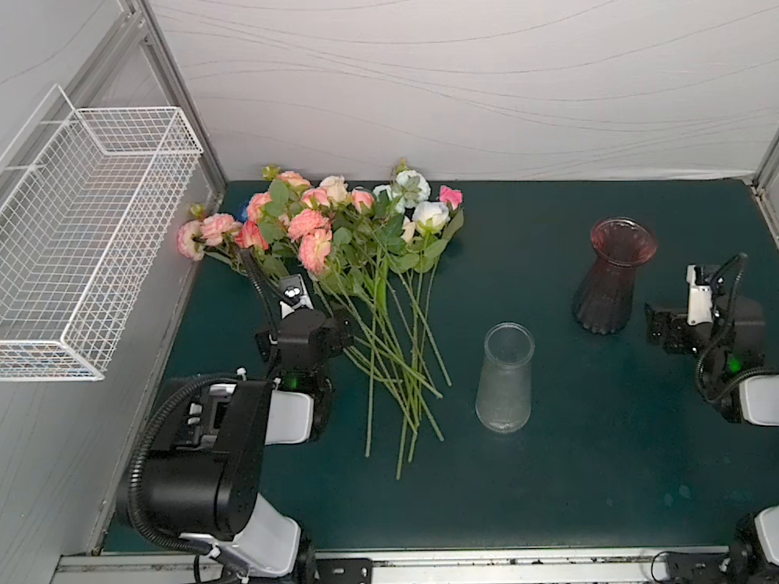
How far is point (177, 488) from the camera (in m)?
0.450
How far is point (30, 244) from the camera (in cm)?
69.5
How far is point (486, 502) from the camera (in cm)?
83.2
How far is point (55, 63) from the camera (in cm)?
78.3
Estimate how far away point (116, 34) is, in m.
0.907
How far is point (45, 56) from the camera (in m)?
0.772
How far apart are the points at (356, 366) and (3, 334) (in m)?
0.472
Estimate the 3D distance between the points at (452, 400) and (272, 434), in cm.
37.3
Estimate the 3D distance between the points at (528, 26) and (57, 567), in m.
1.066
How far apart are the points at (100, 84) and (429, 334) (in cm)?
63.0
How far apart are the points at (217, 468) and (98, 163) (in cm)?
56.1
